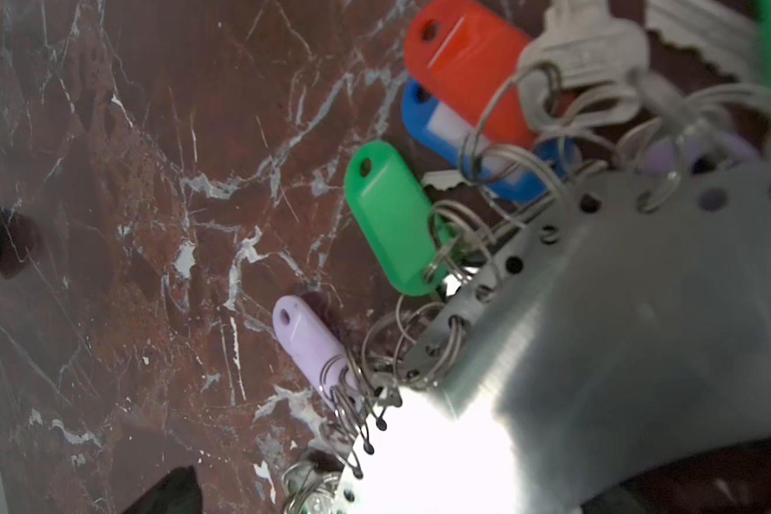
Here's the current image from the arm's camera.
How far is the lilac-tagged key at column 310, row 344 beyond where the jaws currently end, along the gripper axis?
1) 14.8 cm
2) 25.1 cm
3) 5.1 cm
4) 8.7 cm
3
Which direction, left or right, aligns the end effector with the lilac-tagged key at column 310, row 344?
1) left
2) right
1
